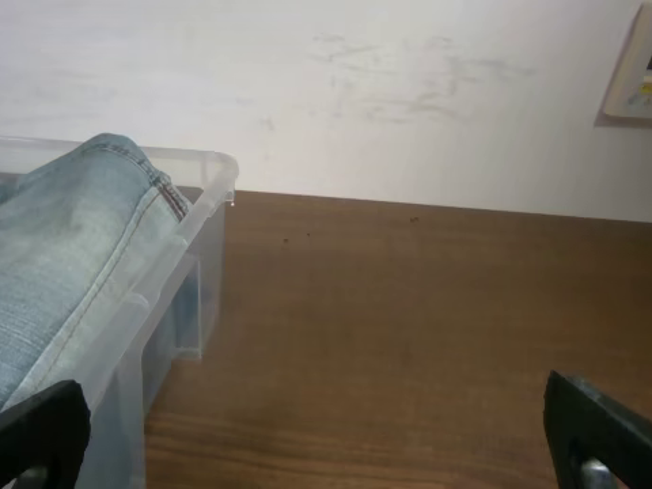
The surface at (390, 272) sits 0.47 metres from the camera.
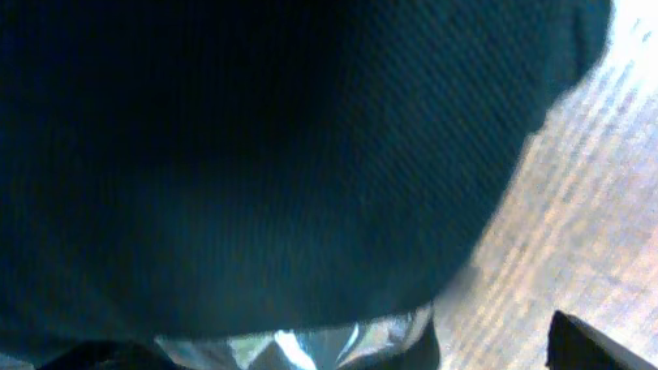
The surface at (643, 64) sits 0.09 metres from the camera.
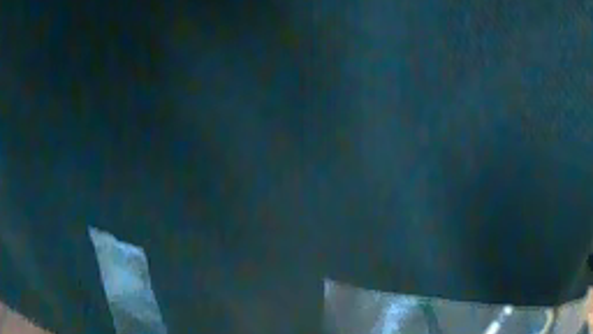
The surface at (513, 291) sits 0.13 metres from the camera.
